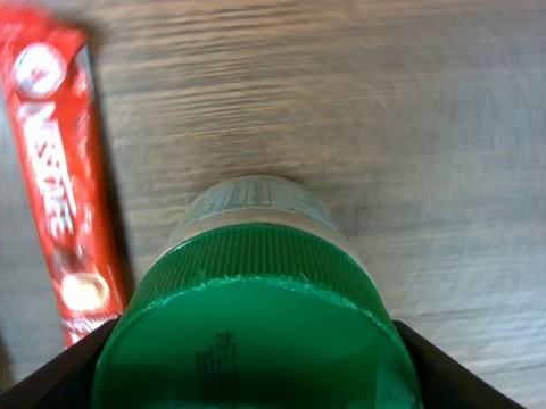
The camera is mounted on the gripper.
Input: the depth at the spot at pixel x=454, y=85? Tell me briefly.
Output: Close to 5.5 inches.
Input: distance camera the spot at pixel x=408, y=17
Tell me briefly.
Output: About 5.2 inches.
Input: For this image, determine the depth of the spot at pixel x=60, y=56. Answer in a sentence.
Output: The spot at pixel x=60, y=56 sits about 4.7 inches away.
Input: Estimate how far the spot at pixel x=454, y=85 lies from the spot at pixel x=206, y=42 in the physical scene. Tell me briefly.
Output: Close to 3.6 inches.
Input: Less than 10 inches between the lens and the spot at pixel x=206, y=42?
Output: yes
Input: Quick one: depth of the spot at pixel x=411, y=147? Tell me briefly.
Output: Somewhere near 5.7 inches.
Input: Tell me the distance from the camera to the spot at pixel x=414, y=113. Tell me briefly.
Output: Estimated at 5.6 inches.
